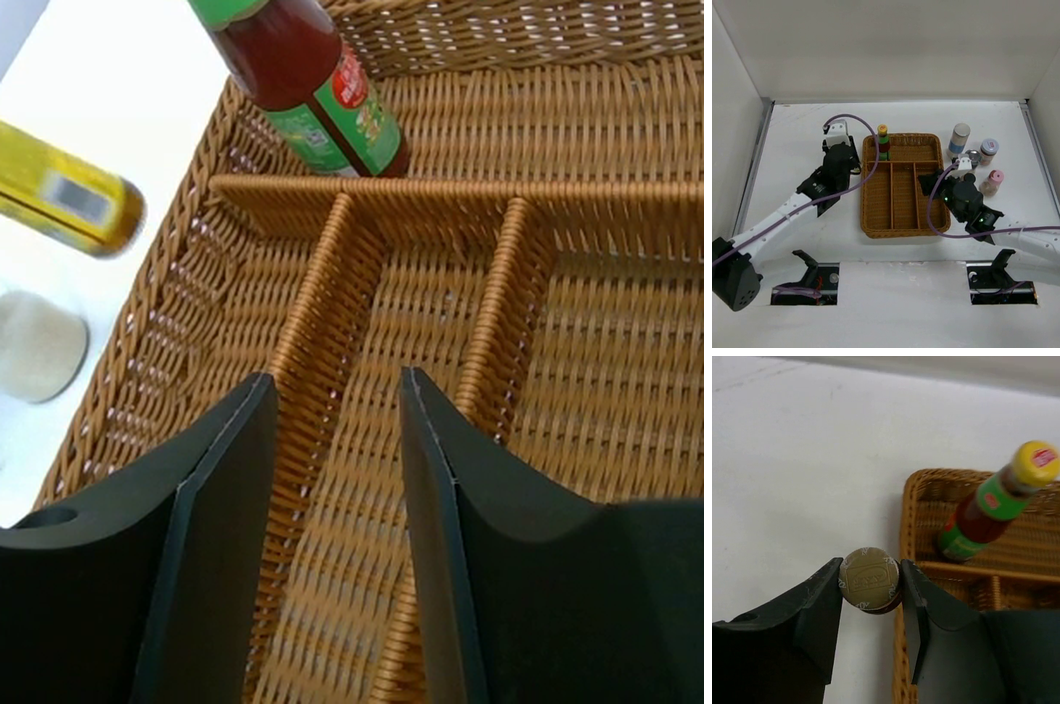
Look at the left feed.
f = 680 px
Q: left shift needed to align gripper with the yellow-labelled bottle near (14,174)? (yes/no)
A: Yes
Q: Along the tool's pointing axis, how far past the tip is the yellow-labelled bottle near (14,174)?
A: ~14.4 centimeters
